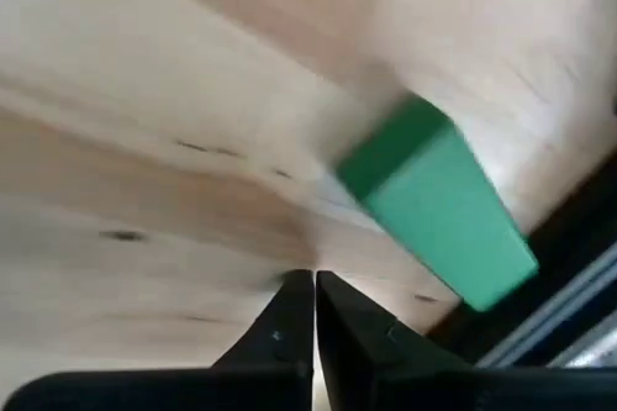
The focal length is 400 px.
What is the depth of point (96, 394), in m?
0.036
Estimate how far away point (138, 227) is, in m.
0.084
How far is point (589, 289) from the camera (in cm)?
14.5
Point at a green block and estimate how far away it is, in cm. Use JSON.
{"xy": [437, 217], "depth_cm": 9.2}
